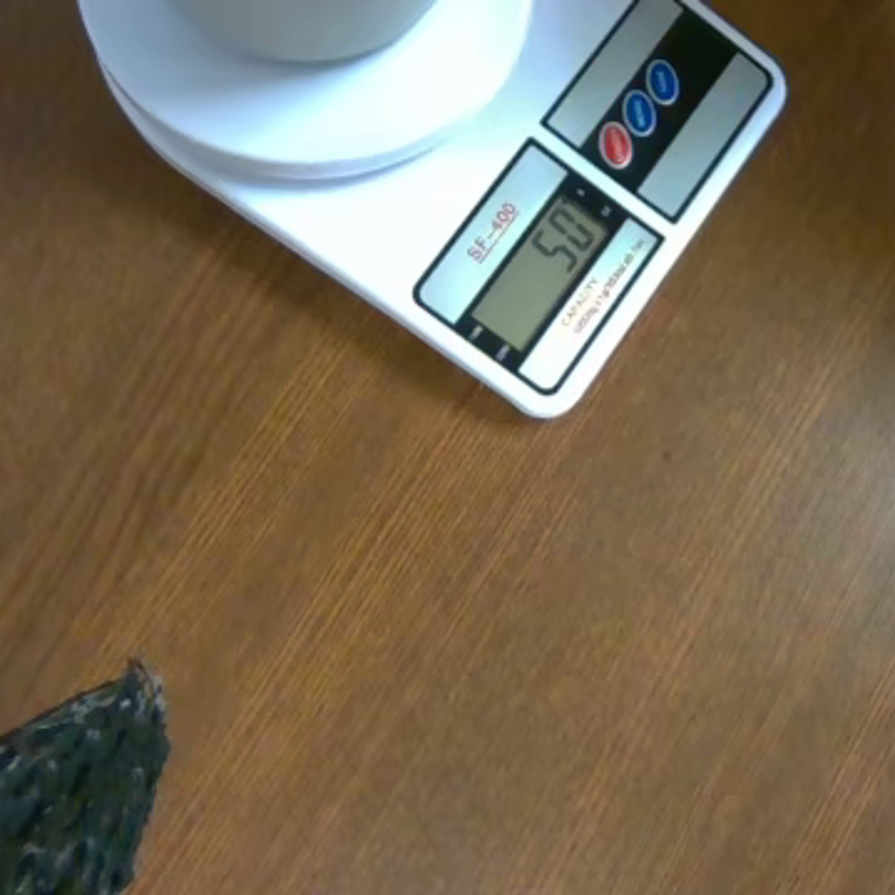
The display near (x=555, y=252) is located 195 mm from the end effector's fingertips.
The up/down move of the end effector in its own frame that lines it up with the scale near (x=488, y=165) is 39 mm up.
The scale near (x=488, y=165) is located 211 mm from the end effector's fingertips.
